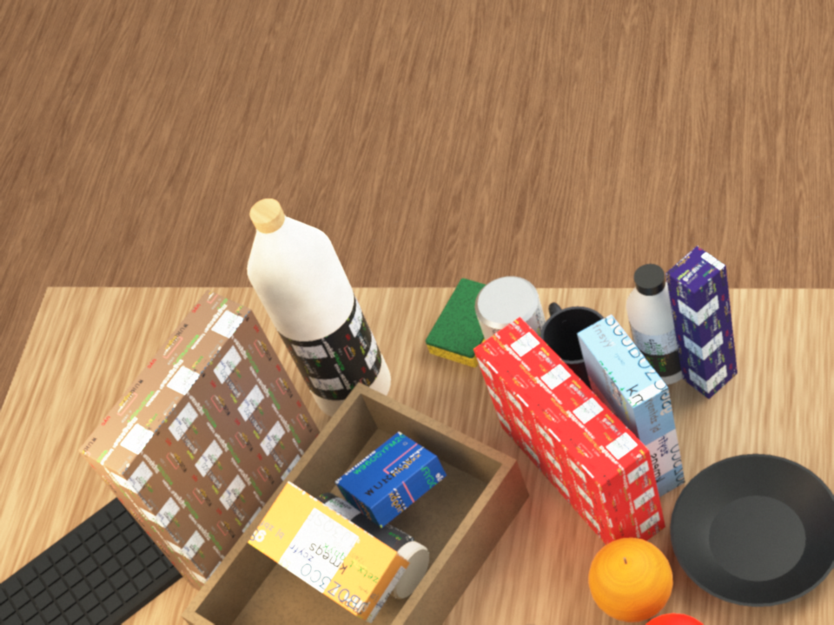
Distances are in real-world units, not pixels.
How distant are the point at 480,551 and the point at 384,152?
1.563 m

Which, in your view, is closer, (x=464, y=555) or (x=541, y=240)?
(x=464, y=555)

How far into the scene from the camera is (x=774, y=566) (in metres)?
1.391

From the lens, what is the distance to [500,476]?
1434mm

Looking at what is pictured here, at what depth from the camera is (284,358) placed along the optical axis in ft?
5.497

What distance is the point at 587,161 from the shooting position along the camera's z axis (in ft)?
9.095

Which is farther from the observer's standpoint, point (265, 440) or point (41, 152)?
point (41, 152)

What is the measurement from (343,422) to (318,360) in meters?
0.070

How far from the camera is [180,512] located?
137.0 cm

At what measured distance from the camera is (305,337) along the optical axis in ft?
4.851

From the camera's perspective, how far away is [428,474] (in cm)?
145.1

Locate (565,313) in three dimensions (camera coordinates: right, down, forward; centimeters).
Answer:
(15.1, 0.1, 150.0)

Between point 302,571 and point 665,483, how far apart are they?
14.50 inches

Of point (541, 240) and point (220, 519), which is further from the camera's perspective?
point (541, 240)

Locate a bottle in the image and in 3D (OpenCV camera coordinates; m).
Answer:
[313,307], at (-0.102, -0.005, 1.443)

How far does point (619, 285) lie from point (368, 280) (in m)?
0.468

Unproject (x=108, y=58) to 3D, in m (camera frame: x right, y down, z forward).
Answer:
(-0.687, -0.566, 3.269)

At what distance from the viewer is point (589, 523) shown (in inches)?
57.24
